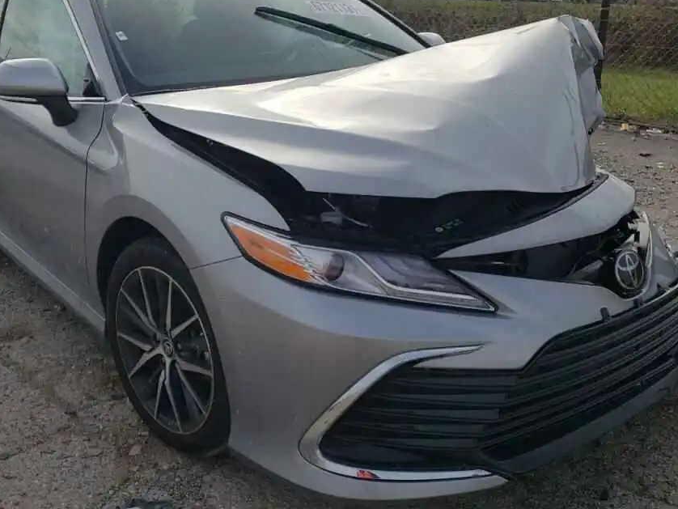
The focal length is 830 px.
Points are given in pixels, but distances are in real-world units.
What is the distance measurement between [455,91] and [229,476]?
141 cm

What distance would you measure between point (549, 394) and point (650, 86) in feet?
27.1

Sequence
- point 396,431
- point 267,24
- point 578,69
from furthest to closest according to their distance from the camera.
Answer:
point 267,24 → point 578,69 → point 396,431

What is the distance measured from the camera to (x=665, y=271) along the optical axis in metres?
2.69

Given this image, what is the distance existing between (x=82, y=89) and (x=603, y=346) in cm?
198

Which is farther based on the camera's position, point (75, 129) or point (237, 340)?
point (75, 129)

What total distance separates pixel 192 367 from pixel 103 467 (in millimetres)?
506

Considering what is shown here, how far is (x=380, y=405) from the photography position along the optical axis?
213 cm

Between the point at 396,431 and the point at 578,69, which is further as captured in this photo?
the point at 578,69

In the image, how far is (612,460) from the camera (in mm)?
2795

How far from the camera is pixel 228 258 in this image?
2257 millimetres

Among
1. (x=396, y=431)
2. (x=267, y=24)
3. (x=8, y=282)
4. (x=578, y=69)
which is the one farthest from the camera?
(x=8, y=282)

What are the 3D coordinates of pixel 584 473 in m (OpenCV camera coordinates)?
(0.77, 0.69, 2.73)

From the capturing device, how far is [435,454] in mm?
2163

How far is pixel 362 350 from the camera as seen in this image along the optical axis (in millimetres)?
2074

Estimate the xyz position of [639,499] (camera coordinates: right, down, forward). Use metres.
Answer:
(0.90, 0.74, 2.62)

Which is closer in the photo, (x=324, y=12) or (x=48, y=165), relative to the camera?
(x=48, y=165)

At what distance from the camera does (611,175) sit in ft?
9.27

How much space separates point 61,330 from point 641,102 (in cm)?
696

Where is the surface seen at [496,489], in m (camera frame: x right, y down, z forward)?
(0.44, 0.65, 2.39)

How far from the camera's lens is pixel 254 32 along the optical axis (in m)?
3.36

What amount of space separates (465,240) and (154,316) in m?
1.04

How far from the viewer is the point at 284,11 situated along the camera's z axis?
3.54 meters
